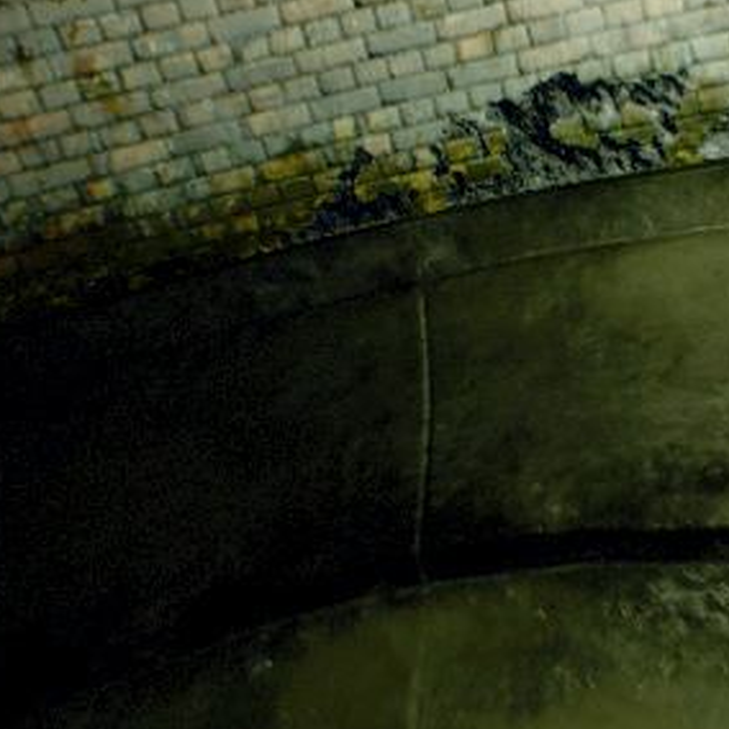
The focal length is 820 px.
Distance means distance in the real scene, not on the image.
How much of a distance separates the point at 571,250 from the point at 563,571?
4.93 feet

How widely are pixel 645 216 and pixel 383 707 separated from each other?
6.83ft

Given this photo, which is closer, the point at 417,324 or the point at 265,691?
the point at 265,691

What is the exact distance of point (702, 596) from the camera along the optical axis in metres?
1.93

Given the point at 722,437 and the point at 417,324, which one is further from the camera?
the point at 417,324

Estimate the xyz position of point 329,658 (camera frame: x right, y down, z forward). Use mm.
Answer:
(-70, 762, 2185)

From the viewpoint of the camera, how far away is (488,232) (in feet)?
10.9

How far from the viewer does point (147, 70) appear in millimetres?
3320

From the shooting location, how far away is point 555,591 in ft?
6.98

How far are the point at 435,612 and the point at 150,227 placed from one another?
2064 mm

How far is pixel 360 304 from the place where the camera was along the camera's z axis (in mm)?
3404

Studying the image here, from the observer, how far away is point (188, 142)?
3.42m

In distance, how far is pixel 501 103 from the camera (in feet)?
10.5

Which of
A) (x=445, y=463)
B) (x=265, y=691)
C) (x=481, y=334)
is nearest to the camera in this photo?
(x=265, y=691)

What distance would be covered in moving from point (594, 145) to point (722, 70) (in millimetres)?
551

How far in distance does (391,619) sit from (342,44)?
2.20 meters

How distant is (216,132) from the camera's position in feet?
11.2

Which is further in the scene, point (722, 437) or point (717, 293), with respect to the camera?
point (717, 293)

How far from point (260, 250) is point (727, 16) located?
80.9 inches

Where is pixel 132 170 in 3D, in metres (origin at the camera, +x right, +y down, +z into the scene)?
(-0.88, -0.77, 3.43)

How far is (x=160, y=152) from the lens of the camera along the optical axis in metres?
3.42

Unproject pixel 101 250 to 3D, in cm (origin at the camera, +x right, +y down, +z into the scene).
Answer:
(-101, -46, 352)

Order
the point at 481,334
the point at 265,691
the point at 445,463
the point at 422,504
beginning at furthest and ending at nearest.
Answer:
the point at 481,334 → the point at 445,463 → the point at 422,504 → the point at 265,691
